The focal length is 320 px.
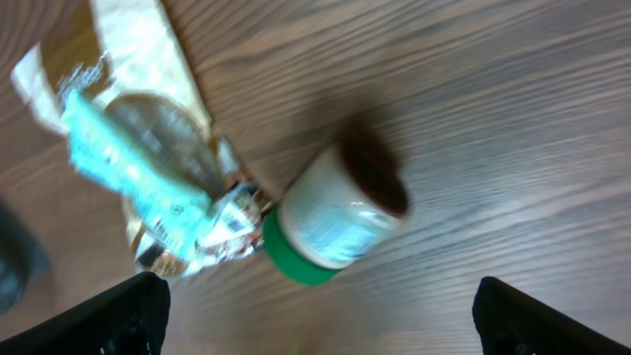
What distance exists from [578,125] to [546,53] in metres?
0.048

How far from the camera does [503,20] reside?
17.4 centimetres

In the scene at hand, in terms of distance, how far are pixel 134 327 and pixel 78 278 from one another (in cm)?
41.8

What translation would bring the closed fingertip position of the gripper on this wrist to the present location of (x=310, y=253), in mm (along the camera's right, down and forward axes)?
(-3, 11, 93)

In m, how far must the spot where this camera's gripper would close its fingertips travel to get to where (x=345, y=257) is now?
0.096

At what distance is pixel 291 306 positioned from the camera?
324 millimetres

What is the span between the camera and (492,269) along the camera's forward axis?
245mm

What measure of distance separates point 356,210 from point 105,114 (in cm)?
17.6

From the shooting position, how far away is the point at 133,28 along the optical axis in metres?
0.202

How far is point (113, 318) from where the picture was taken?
0.075 meters

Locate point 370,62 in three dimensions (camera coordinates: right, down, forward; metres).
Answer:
(0.034, -0.073, 0.201)

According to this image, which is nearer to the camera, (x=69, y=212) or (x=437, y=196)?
(x=437, y=196)

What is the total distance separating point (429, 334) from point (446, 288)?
0.059m

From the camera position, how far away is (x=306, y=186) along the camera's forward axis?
0.188m

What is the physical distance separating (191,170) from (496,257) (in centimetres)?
23.7

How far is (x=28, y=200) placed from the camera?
0.357 meters

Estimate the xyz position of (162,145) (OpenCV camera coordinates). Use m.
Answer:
(-0.109, -0.023, 0.224)

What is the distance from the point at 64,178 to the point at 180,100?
200mm

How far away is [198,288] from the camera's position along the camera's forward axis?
0.349m

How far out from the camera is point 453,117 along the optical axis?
0.203m

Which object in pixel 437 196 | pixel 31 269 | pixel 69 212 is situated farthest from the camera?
pixel 31 269

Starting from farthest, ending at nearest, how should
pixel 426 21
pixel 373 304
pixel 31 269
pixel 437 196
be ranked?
pixel 31 269 → pixel 373 304 → pixel 437 196 → pixel 426 21

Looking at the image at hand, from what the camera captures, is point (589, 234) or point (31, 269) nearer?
point (589, 234)

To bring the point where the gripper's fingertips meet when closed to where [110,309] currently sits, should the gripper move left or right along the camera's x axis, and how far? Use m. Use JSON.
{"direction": "left", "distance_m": 0.047}

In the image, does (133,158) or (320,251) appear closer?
(320,251)

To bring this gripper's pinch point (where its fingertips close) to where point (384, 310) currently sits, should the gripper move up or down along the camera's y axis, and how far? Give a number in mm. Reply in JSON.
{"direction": "down", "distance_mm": 87}

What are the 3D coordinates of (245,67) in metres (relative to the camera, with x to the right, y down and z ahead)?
(-0.050, -0.077, 0.223)
